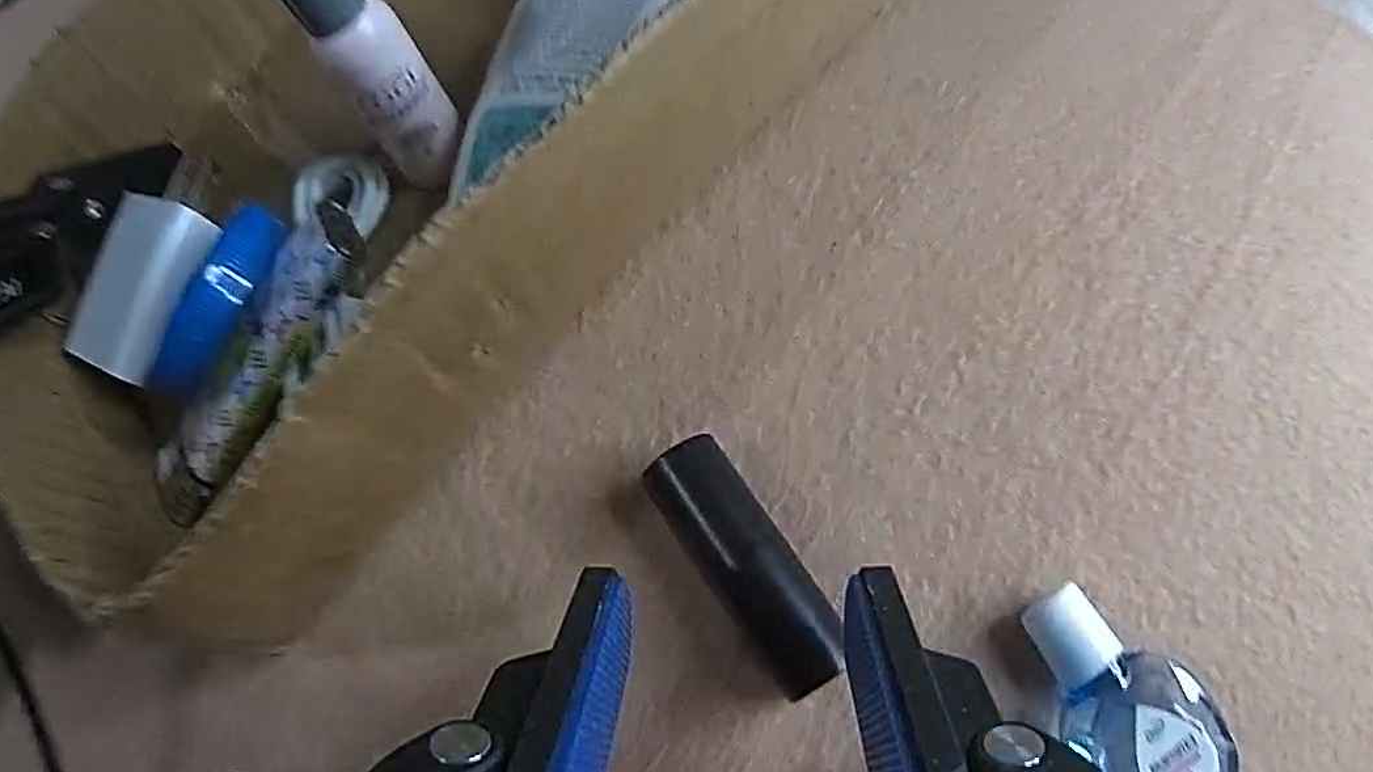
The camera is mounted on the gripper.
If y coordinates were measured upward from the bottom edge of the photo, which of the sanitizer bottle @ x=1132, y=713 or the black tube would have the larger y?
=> the black tube
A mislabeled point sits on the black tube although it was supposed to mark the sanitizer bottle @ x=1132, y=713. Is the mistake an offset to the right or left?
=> left
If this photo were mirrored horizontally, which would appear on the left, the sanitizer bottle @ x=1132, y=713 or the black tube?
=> the sanitizer bottle
